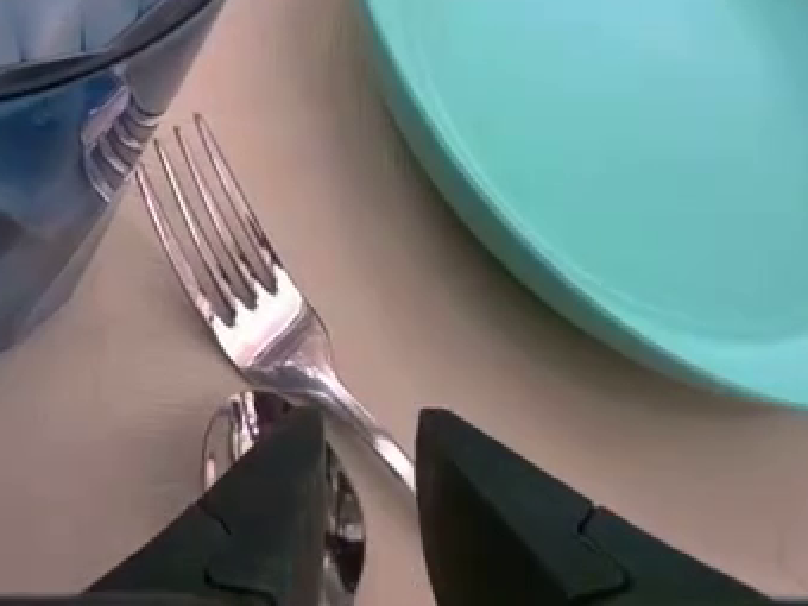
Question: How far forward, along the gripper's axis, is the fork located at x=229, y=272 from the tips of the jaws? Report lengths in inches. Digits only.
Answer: 3.1

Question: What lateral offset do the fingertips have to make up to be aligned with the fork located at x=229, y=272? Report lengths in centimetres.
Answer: left: 2.8

